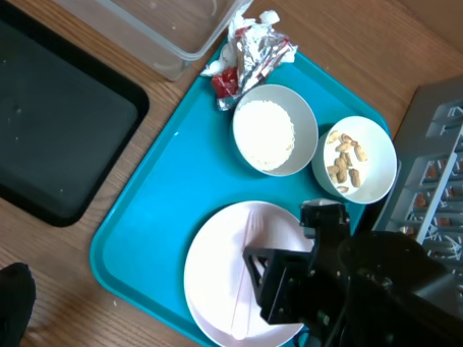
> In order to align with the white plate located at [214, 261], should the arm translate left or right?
Right.
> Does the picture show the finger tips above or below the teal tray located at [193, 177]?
Below.
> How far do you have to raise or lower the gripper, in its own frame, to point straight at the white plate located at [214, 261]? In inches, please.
Down by 8.7 inches.
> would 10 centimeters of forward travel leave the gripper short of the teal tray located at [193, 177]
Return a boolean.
True
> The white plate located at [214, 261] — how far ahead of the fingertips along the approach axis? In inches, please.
9.9 inches.
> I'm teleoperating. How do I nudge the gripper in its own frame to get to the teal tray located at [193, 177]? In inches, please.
Right by 0.1 inches / down by 5.3 inches / forward by 12.3 inches.
